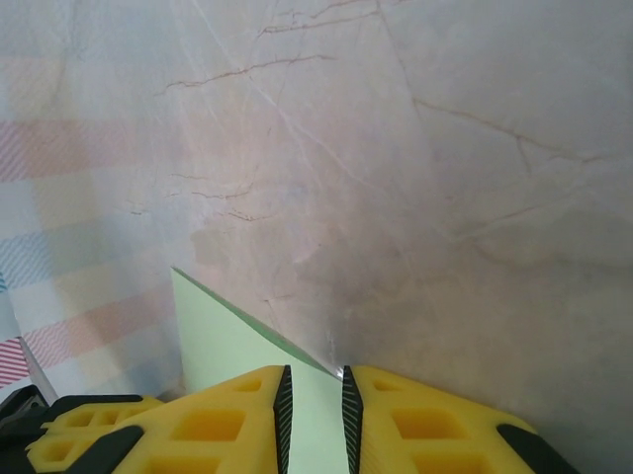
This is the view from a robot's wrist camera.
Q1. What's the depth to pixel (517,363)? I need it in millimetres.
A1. 64

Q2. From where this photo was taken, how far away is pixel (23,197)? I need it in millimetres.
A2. 303

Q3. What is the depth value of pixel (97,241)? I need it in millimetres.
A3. 203

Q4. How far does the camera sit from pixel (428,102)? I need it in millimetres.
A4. 62

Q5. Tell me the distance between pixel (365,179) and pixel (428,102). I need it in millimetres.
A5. 18

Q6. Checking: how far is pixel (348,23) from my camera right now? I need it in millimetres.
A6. 68

